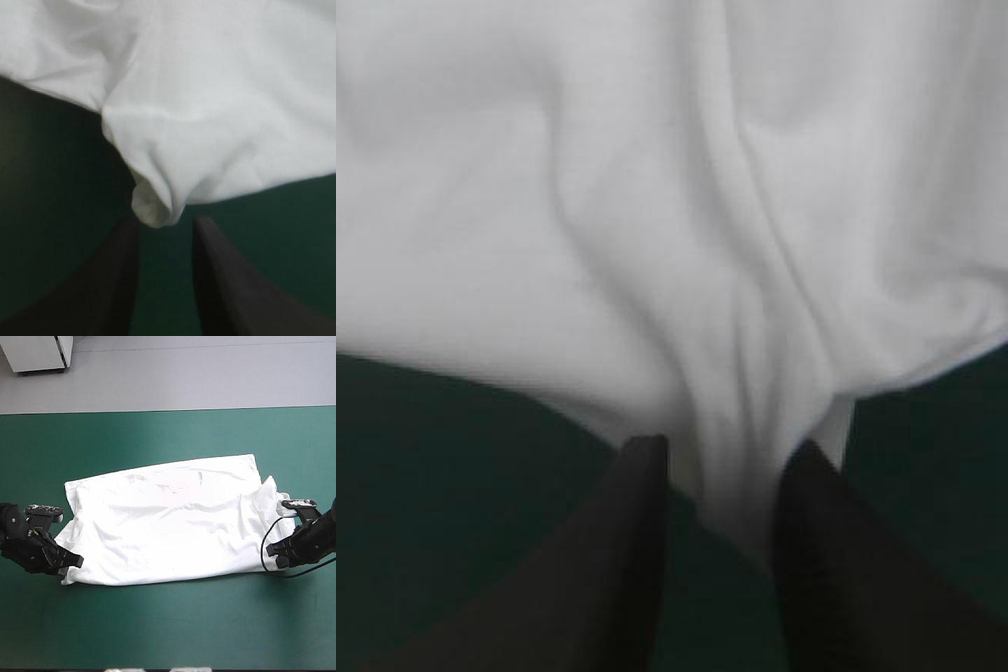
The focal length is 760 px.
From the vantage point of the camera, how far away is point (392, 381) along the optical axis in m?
0.180

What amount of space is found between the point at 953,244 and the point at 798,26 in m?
0.042

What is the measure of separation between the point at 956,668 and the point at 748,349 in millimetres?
65

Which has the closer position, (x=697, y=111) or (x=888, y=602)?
(x=888, y=602)

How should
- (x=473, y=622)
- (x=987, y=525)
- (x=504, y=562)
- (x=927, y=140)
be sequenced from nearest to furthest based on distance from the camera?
(x=473, y=622) → (x=927, y=140) → (x=987, y=525) → (x=504, y=562)

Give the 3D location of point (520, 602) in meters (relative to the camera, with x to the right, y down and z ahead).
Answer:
(-0.015, 0.026, 0.076)

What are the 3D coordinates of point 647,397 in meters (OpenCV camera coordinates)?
(-0.004, 0.011, 0.137)

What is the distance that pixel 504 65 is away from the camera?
0.138 metres

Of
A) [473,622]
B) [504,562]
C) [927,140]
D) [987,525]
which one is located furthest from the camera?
[504,562]

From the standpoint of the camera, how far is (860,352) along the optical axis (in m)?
0.120

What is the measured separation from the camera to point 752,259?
0.402ft

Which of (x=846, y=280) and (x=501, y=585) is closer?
(x=501, y=585)

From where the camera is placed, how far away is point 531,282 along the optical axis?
5.64 inches

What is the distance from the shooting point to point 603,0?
127 mm

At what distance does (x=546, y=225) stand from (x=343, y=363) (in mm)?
73

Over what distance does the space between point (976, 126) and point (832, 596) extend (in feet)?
0.238

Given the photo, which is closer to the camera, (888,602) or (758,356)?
(888,602)

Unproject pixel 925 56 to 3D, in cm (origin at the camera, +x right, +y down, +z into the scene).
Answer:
(3.9, -4.3, 11.2)

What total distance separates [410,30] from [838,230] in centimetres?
8.7

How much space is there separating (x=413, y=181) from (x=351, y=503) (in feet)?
0.288

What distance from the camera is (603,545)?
8.7 centimetres

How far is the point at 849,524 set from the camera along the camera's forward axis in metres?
0.092

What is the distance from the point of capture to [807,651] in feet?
0.306
